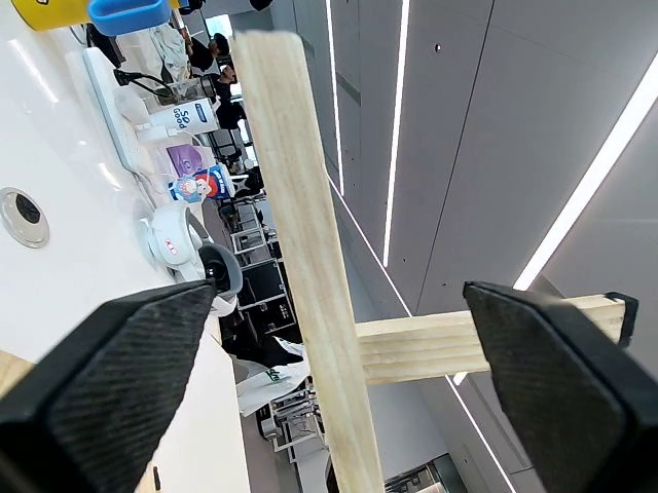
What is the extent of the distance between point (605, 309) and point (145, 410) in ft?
0.547

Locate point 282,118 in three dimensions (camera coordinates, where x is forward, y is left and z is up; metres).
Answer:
(0.092, 0.016, 0.044)

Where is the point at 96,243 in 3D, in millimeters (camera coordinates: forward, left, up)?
(398, 306, 32)

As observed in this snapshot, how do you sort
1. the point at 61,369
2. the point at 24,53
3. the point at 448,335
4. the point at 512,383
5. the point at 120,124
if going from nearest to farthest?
the point at 61,369 < the point at 512,383 < the point at 448,335 < the point at 24,53 < the point at 120,124

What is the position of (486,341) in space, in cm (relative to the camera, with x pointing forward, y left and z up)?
(9.0, -4.3, -2.1)

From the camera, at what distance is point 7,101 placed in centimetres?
31.3

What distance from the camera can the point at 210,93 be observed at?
98.6 centimetres

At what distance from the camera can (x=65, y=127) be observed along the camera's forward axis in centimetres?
41.7

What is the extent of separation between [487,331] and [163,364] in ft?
0.276

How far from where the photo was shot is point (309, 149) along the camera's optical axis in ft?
0.313

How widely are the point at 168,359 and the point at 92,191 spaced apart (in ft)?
1.583

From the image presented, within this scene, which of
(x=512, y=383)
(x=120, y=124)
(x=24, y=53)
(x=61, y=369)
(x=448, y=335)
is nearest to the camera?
(x=61, y=369)

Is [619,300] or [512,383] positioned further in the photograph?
[619,300]

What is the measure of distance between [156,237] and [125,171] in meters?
0.145

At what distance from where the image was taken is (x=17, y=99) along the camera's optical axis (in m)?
0.333

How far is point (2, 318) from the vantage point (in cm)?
23.3

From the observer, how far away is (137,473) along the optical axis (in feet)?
0.205

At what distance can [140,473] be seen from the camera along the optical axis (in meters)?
0.063

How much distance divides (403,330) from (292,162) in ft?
0.245

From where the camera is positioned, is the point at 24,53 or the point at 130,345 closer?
the point at 130,345

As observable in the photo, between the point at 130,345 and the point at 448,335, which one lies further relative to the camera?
the point at 448,335

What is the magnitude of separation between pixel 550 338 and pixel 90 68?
0.766 m

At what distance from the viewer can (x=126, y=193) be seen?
546mm
